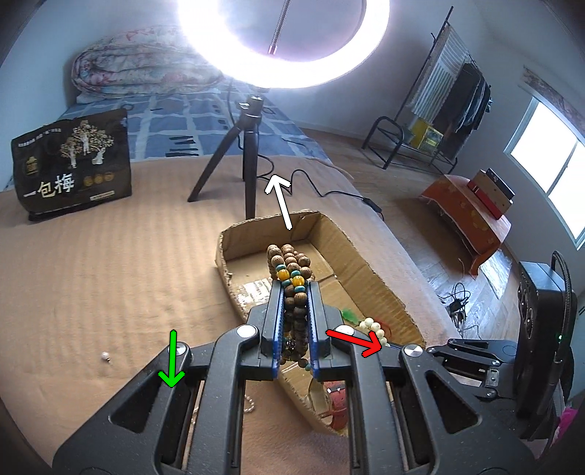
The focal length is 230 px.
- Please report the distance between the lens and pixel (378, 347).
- 7.4 centimetres
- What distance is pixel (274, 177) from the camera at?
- 48.1 centimetres
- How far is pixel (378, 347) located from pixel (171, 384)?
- 7.3 centimetres
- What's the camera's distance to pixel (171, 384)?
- 4.7 centimetres
